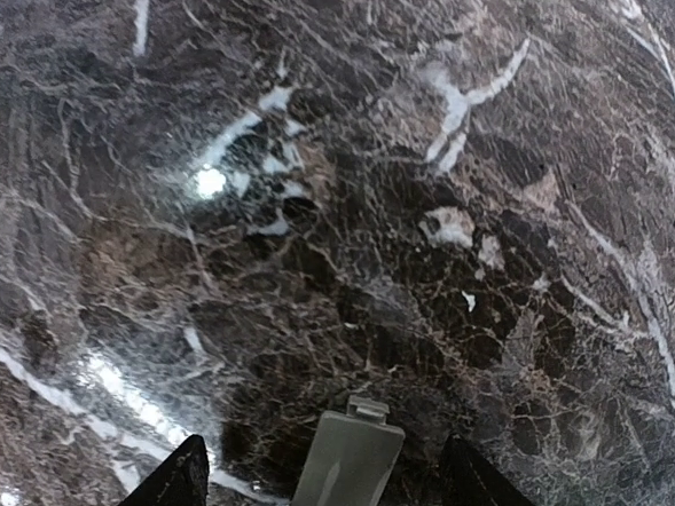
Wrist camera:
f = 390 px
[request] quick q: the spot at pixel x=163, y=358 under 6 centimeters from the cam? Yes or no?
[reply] No.
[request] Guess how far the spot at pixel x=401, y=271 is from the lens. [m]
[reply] 0.11
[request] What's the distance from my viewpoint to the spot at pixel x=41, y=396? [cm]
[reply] 10
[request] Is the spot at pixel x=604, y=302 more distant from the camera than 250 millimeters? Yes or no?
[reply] No.
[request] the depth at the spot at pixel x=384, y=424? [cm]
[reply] 10
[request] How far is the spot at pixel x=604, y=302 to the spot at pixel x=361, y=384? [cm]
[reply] 9
